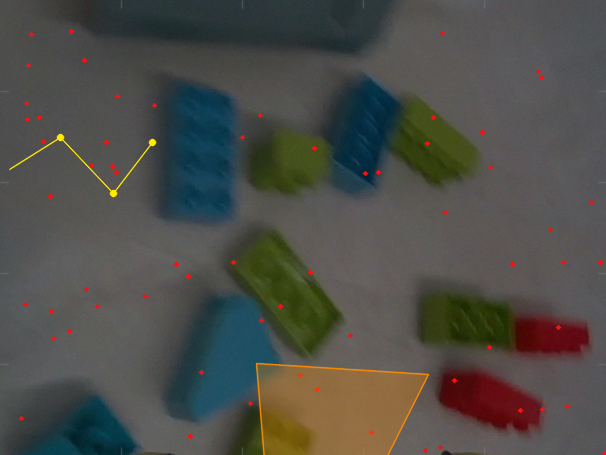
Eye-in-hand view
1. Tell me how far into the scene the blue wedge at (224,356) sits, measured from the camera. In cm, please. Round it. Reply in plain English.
The range from the camera to the blue wedge at (224,356) is 24 centimetres.
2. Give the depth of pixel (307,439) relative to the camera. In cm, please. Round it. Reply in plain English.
The z-distance from the camera to pixel (307,439) is 27 centimetres.
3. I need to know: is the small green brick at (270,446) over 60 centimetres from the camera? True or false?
false
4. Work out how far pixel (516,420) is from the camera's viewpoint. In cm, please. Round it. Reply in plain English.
The distance between the lens and pixel (516,420) is 34 centimetres.
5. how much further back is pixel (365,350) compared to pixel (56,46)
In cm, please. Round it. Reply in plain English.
Subtracting the depth of pixel (56,46) from that of pixel (365,350) gives 6 centimetres.
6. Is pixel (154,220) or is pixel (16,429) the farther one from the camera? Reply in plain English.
Measured from the camera, the farther of pixel (154,220) and pixel (16,429) is pixel (154,220).
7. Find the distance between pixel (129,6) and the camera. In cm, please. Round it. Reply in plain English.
The picture puts pixel (129,6) at a depth of 24 centimetres.
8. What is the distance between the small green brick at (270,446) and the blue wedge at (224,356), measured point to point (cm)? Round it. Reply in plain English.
The small green brick at (270,446) and the blue wedge at (224,356) sit about 5 centimetres from each other.
